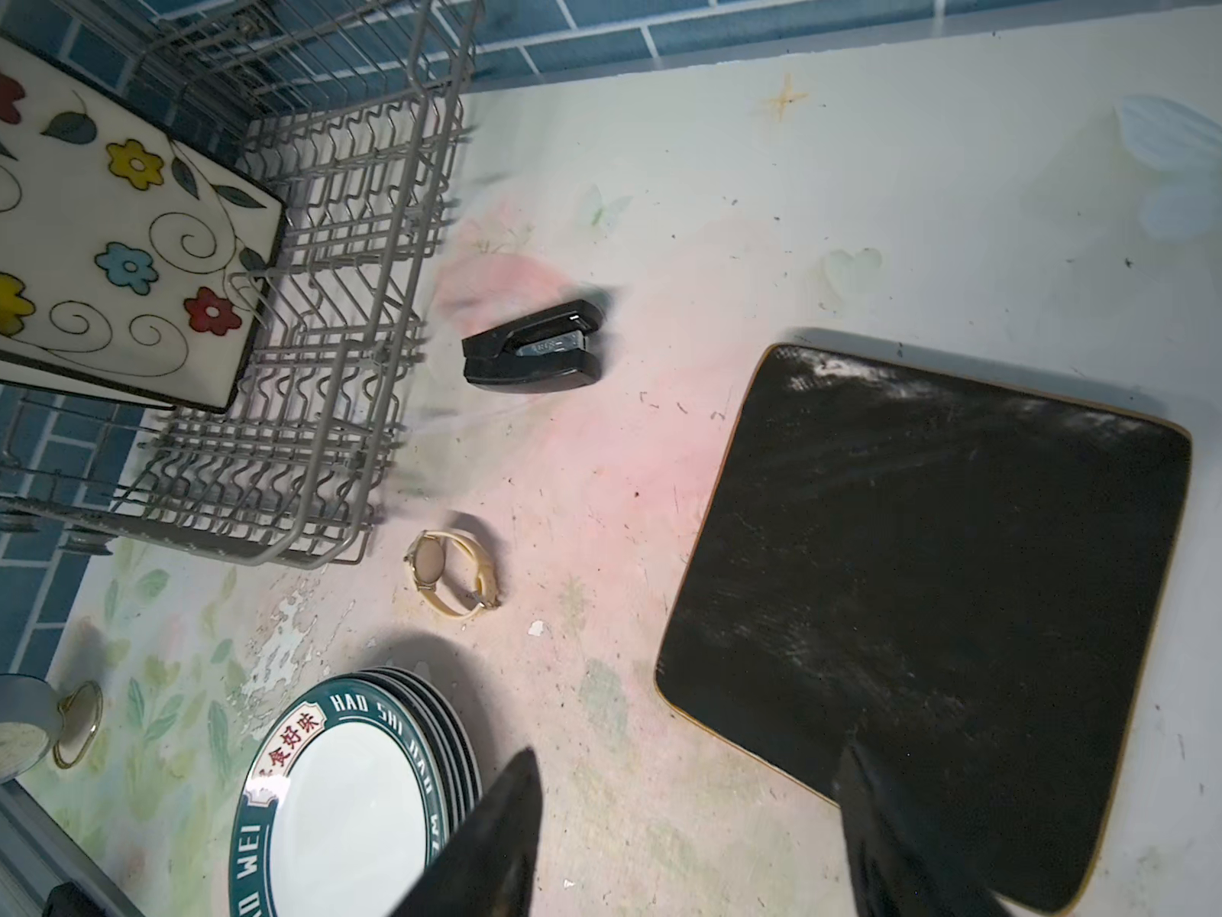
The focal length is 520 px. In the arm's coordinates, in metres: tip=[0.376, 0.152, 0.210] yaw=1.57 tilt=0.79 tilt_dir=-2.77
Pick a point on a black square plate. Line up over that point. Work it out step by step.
Black square plate: pixel (931, 595)
Going straight down, the gripper lands at: (805, 676)
Offset right in the picture ≈ 0.061 m
Offset up in the picture ≈ 0.037 m
Picture right, in the arm's axes = (cos(yaw), sin(yaw)) = (cos(1.57), sin(1.57)) = (0.001, 1.000)
Picture up, in the arm's axes = (-sin(yaw), cos(yaw)) = (-1.000, 0.001)
Move = offset right * picture right + offset up * picture up = 0.061 * (0.001, 1.000) + 0.037 * (-1.000, 0.001) = (-0.037, 0.061) m
New position = tip + move = (0.376, 0.152) + (-0.037, 0.061) = (0.339, 0.213) m
Distance to move = sqrt((-0.037)^2 + 0.061^2) = 0.071 m
Lined up to begin with (within 0.02 m)? 0.071 >= 0.02, so no
